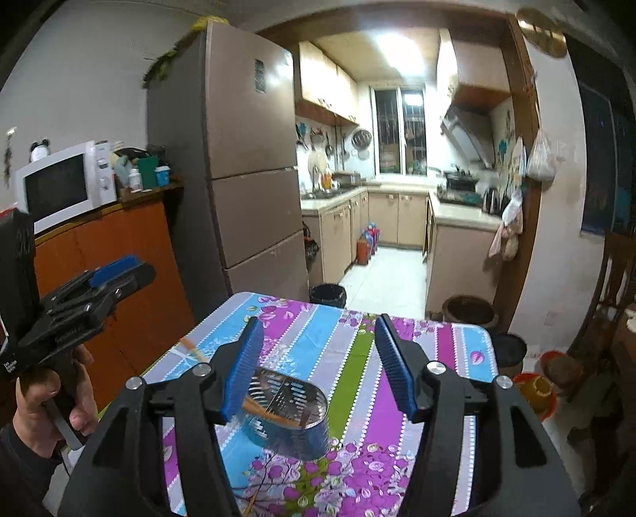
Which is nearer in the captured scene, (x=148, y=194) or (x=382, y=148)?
(x=148, y=194)

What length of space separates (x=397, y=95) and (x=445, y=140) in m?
0.919

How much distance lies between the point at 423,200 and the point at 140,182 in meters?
2.761

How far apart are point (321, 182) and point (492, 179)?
6.214 ft

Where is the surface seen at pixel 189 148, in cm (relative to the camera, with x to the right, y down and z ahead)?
(-50.9, -45.1, 78.3)

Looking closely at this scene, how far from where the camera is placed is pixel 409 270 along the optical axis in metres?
2.482

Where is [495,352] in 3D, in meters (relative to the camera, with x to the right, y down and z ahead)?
(1.000, 0.504, 1.047)

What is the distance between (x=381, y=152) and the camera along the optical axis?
3148 mm

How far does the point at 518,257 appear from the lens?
3.433 ft

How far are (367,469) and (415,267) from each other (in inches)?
97.83

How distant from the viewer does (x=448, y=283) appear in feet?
4.950

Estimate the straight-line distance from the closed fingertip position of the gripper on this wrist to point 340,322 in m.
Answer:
0.506

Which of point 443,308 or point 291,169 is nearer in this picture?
point 291,169

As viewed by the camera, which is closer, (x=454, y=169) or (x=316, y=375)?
(x=316, y=375)

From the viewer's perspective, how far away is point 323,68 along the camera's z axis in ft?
5.904

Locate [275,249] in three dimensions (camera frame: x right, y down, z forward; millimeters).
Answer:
(-209, -65, 1150)

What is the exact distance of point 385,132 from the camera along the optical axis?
3.007 m

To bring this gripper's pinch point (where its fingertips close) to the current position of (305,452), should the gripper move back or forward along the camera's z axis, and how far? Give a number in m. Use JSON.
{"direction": "forward", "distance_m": 0.141}

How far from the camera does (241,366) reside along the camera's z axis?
8.4cm

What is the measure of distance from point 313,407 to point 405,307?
173.1 centimetres

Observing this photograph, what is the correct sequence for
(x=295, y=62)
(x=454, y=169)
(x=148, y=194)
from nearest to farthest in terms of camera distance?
(x=148, y=194) → (x=295, y=62) → (x=454, y=169)

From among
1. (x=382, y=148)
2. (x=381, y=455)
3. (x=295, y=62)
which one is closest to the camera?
(x=381, y=455)

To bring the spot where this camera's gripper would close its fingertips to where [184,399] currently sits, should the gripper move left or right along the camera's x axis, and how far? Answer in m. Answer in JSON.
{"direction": "left", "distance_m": 0.043}

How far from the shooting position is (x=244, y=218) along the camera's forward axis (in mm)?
945

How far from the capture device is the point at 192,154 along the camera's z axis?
0.782m

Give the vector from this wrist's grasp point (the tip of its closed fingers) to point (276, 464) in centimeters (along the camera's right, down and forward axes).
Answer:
(-6.8, 27.8, 15.2)

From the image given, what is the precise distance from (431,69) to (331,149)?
5.706 feet
